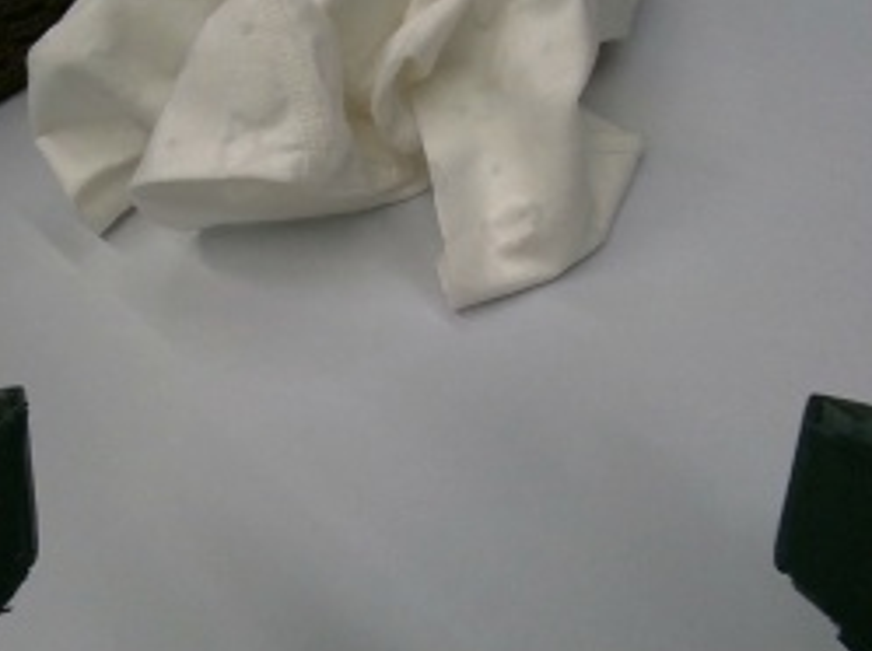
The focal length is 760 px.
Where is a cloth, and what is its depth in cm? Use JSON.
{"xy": [358, 92], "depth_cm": 23.2}
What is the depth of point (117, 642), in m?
0.171
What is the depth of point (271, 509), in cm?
18.6
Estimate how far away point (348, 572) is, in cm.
17.1
